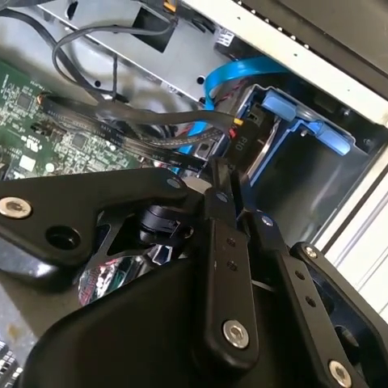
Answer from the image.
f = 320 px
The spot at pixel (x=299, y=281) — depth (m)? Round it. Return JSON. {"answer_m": 0.09}
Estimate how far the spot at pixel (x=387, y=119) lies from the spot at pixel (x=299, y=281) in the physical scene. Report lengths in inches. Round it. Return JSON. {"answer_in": 4}
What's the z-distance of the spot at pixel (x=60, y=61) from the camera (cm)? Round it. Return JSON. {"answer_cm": 30}
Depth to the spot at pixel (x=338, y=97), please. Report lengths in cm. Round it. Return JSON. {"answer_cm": 14}
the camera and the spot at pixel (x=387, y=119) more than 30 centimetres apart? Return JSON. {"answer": false}
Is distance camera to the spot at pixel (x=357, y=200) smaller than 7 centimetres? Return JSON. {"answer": false}
